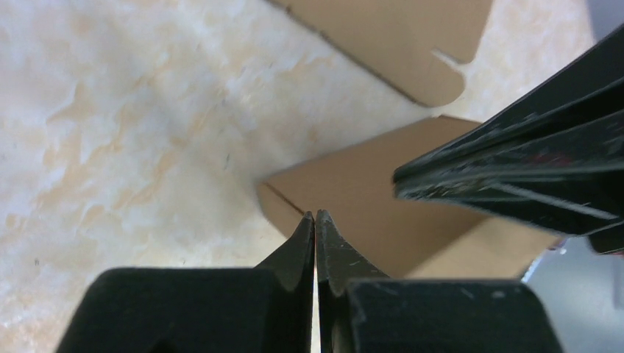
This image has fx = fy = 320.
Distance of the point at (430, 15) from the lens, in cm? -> 31.6
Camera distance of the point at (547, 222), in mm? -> 134
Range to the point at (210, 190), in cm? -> 22.1
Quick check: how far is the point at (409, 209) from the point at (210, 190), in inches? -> 5.3
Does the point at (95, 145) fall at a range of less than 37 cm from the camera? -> yep
